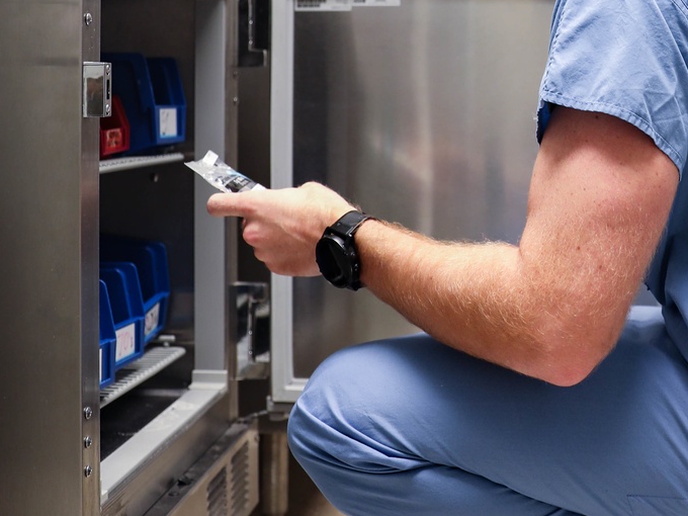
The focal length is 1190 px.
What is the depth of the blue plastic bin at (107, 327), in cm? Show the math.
Edge pixels: (105, 282), (105, 387)
Physical size ≈ 11.5 cm
Size in the image = 387 - 282 = 105 px
Distance from the camera = focal length × physical size / size in the image = 1190 × 11.5 / 105 = 130.3 cm
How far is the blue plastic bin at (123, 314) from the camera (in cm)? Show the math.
Edge pixels: (116, 261), (134, 359)
Physical size ≈ 11.5 cm
Size in the image = √((134 - 116)² + (359 - 261)²) = 100 px
Distance from the camera = focal length × physical size / size in the image = 1190 × 11.5 / 100 = 136.8 cm
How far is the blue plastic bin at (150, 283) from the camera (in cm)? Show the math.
Edge pixels: (103, 234), (157, 335)
Physical size ≈ 14.5 cm
Size in the image = √((157 - 103)² + (335 - 234)²) = 115 px
Distance from the camera = focal length × physical size / size in the image = 1190 × 14.5 / 115 = 150.0 cm
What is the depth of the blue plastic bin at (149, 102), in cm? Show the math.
Edge pixels: (137, 53), (162, 147)
Physical size ≈ 11.7 cm
Size in the image = √((162 - 137)² + (147 - 53)²) = 97 px
Distance from the camera = focal length × physical size / size in the image = 1190 × 11.7 / 97 = 143.5 cm
